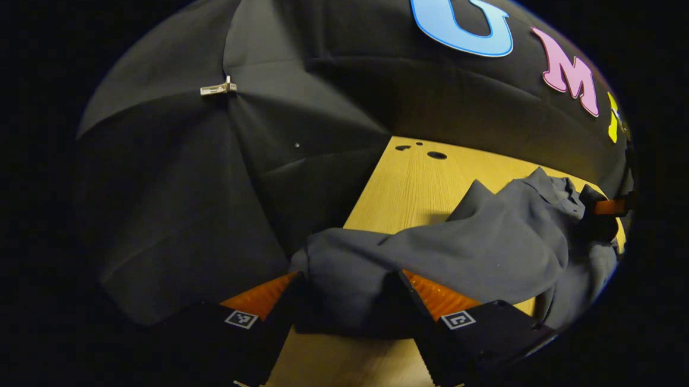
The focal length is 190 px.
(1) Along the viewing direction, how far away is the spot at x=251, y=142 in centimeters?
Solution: 42
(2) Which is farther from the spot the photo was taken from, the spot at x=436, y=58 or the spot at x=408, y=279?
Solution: spot at x=436, y=58
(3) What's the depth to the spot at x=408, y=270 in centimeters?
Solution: 14
